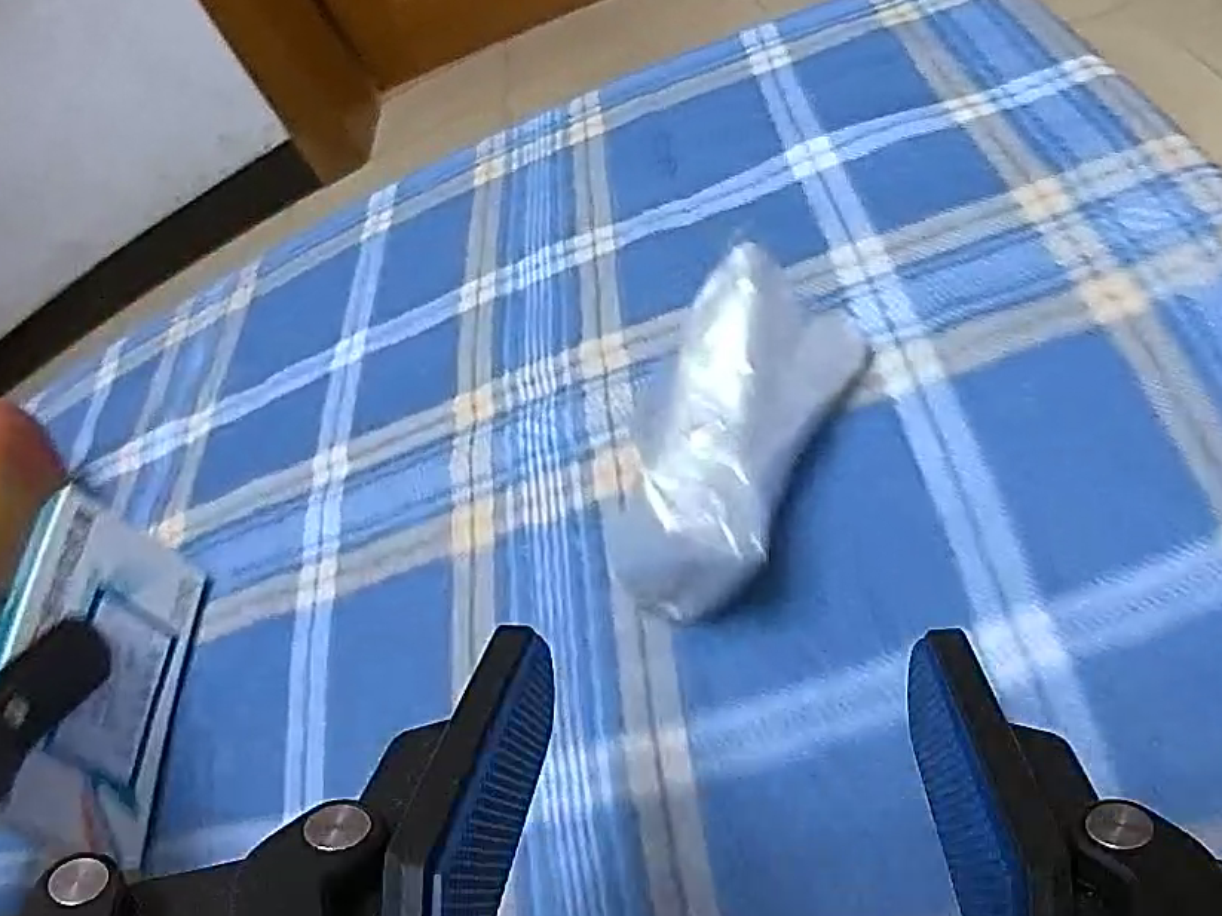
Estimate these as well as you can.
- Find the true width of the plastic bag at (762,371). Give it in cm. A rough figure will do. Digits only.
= 3
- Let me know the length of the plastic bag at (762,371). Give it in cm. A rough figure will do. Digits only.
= 7
